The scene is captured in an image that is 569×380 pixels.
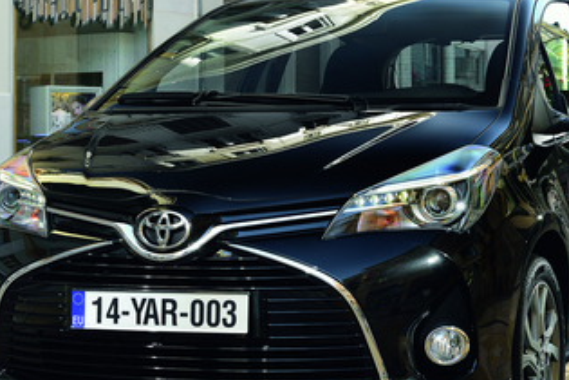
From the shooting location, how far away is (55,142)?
491 cm

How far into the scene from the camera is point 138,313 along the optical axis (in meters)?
4.23

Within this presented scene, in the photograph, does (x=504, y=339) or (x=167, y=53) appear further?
(x=167, y=53)

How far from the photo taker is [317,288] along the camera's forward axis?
411 centimetres

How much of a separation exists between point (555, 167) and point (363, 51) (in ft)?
2.70

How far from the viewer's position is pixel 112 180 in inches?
174

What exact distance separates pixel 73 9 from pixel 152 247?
51.5 ft

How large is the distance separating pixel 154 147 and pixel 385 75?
1.00m

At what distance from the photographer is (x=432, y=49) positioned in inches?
206

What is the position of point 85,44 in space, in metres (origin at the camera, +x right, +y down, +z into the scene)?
(-2.66, -1.95, 20.06)

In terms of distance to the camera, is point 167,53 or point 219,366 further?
point 167,53

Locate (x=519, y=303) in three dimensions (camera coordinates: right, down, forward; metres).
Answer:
(0.70, 0.34, 4.45)

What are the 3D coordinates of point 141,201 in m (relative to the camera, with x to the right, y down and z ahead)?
(-0.41, 0.03, 4.29)

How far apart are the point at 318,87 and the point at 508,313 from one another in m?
1.24

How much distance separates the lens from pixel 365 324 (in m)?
4.12

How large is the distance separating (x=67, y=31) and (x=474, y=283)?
16197mm

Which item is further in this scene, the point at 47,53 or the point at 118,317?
the point at 47,53

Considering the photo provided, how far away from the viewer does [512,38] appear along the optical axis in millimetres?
5202

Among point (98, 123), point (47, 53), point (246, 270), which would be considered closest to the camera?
point (246, 270)

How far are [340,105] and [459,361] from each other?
1077mm

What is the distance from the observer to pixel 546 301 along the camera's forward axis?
4.80 m

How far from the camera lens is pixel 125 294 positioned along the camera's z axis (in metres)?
4.25

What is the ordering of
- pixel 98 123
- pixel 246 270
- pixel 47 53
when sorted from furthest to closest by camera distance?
pixel 47 53, pixel 98 123, pixel 246 270
